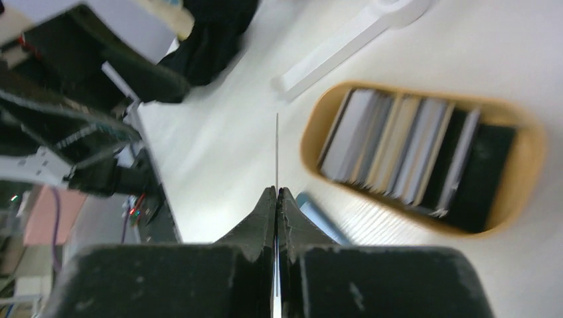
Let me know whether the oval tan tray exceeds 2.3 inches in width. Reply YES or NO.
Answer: YES.
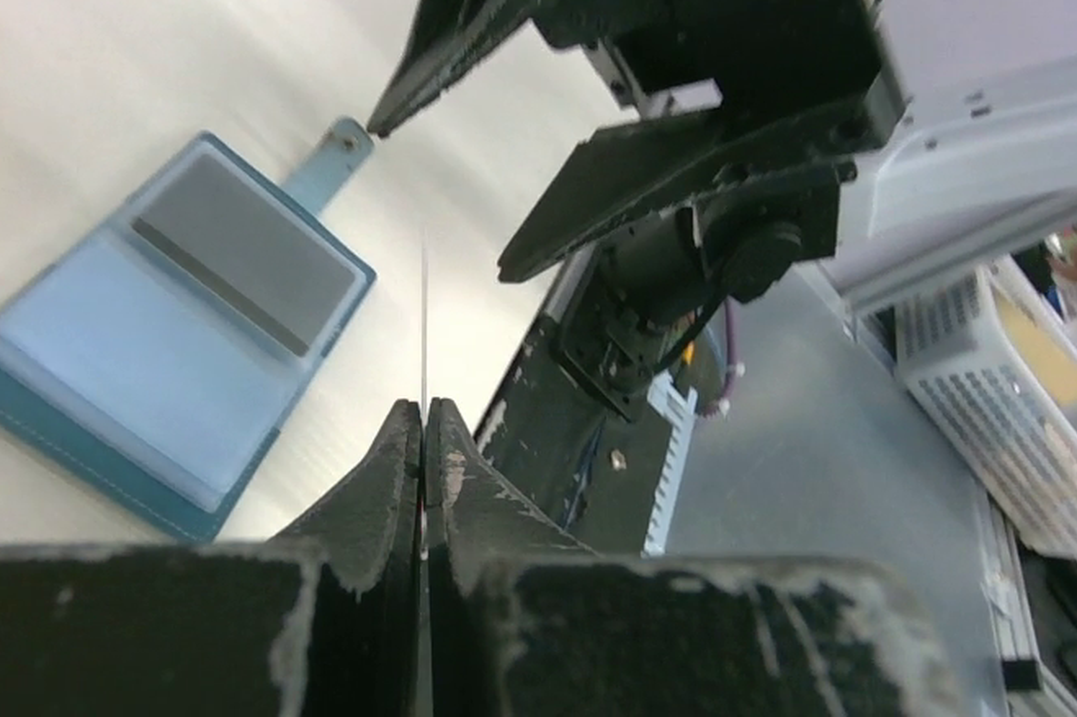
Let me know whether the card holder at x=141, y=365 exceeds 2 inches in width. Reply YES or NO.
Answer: YES.
